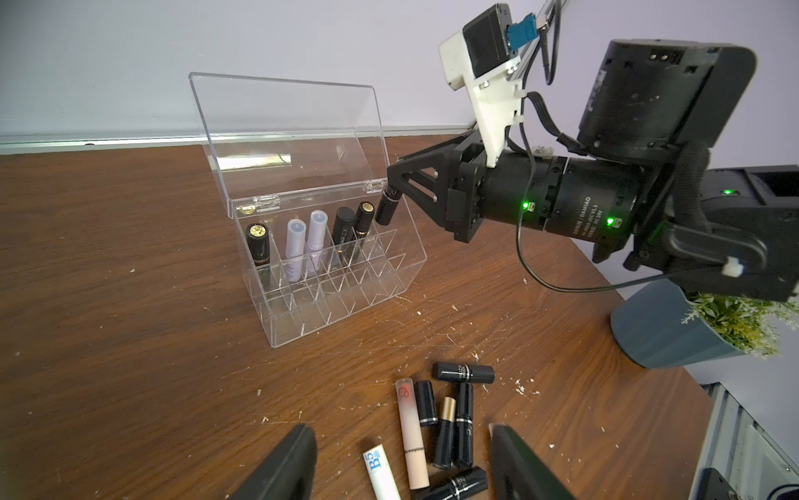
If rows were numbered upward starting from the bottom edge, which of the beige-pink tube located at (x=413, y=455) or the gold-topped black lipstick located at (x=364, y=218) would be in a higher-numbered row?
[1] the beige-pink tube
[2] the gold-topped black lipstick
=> 2
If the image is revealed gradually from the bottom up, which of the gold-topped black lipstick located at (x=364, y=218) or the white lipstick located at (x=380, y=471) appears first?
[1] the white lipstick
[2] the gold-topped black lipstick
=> 1
